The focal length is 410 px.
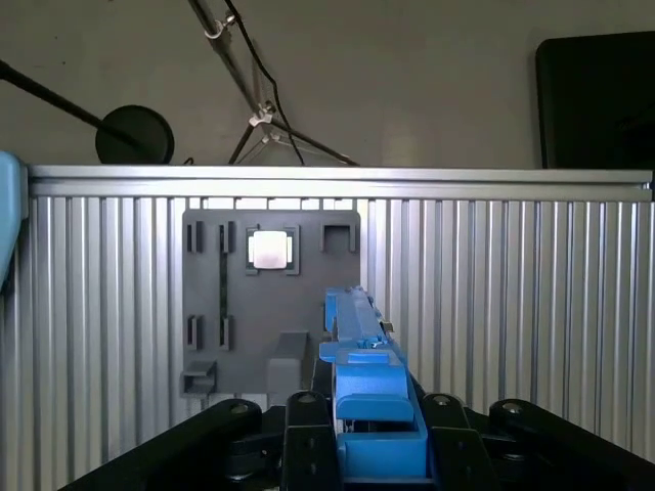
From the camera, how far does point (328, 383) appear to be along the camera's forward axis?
0.127m

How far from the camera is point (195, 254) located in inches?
18.53

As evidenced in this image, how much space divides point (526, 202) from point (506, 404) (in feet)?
1.435

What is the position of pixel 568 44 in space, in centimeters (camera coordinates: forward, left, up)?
(128.2, -77.3, 66.2)

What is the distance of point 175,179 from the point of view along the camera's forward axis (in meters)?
0.481

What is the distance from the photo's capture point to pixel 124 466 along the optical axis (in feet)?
0.266

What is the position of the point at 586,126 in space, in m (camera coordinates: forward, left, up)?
(1.259, -0.816, 0.392)

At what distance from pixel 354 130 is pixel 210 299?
3.280 feet

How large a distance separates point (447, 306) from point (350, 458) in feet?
1.358

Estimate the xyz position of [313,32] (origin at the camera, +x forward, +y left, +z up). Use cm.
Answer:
(133.5, 4.4, 72.6)

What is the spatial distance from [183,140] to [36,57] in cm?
55.6

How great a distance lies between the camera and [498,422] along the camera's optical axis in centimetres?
11.2

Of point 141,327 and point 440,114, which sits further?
point 440,114

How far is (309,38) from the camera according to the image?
1.334 meters

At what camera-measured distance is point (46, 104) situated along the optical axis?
130.9 cm

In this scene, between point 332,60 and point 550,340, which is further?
point 332,60

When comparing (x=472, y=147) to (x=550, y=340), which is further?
(x=472, y=147)

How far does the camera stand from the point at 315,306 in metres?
0.475

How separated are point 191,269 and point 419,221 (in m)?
0.274

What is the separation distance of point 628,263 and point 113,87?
1.458m

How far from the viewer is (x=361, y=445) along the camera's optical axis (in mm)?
96
